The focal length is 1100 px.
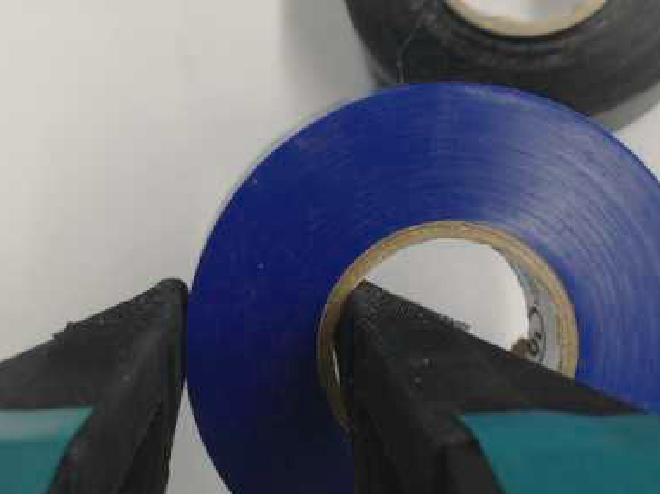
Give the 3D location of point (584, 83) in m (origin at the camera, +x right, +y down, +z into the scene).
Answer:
(0.044, -0.028, 0.197)

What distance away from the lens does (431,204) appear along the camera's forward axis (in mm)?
140

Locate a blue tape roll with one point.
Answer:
[451, 206]

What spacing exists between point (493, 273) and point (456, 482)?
0.130 meters

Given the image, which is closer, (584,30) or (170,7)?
(584,30)

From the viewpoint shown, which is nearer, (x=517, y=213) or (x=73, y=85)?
(x=517, y=213)

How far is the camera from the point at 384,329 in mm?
121

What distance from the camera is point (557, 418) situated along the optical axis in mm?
89

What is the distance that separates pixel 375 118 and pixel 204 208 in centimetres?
9.0

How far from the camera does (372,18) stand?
0.204 meters

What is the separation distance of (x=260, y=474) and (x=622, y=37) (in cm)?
10.4

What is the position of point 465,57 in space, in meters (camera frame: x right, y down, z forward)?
(0.024, -0.034, 0.200)

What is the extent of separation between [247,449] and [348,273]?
26 millimetres

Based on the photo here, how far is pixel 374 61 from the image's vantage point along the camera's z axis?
210 mm

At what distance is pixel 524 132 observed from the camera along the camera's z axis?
0.455 feet

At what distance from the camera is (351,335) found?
0.133 meters

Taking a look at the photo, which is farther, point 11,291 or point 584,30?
point 11,291

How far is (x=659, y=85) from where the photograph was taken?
19.8cm
